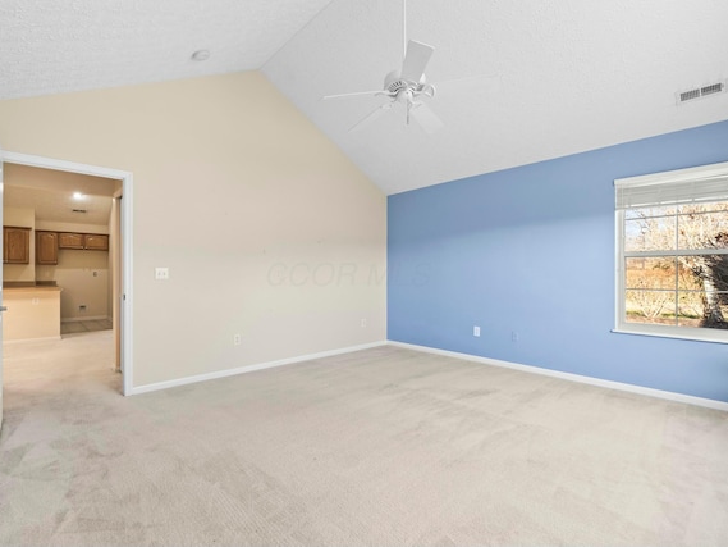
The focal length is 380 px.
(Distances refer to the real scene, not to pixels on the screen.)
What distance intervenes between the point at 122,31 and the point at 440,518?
3534 mm

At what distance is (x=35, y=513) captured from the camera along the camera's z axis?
173 centimetres

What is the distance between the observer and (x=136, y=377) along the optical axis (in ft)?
11.5

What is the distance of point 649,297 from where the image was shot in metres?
3.88

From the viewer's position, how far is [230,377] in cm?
411

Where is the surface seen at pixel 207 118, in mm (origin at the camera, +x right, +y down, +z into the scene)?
(-1700, -1679, 4014)

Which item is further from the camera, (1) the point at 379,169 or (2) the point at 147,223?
(1) the point at 379,169

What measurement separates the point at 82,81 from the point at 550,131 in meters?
4.37

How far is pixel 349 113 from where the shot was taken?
4.62 m

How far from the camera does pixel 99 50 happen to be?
8.70 ft

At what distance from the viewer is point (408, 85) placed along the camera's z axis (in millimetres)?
2303

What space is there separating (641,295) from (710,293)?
19.8 inches

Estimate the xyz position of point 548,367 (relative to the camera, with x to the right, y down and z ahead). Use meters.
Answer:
(2.09, 1.06, 4.39)

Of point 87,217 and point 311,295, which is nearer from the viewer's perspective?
point 311,295

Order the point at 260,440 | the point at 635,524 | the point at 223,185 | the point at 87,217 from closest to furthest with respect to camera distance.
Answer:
the point at 635,524, the point at 260,440, the point at 223,185, the point at 87,217

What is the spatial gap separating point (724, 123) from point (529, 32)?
1910mm

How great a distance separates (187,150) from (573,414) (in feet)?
14.4

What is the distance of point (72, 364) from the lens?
4.62 m

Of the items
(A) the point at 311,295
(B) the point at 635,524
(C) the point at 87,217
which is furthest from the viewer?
(C) the point at 87,217

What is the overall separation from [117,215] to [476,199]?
15.0 ft

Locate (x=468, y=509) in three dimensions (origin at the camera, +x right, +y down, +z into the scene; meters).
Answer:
(0.51, 1.15, 1.87)

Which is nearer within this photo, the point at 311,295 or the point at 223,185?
the point at 223,185

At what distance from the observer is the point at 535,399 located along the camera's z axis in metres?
3.56
